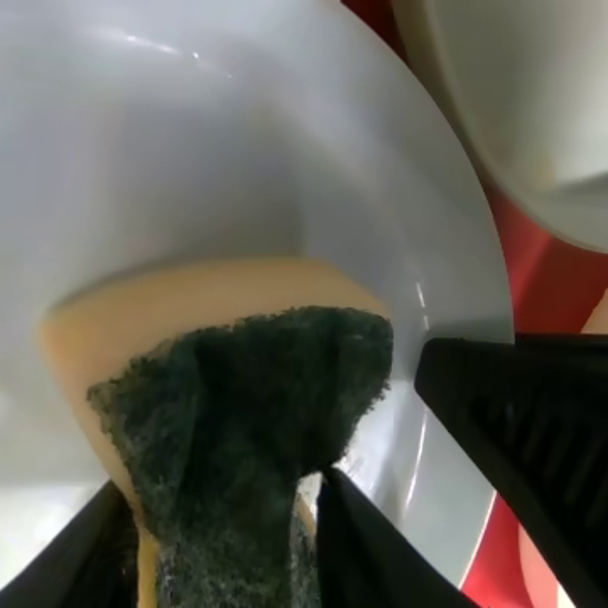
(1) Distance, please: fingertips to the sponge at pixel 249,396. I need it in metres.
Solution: about 0.025 m
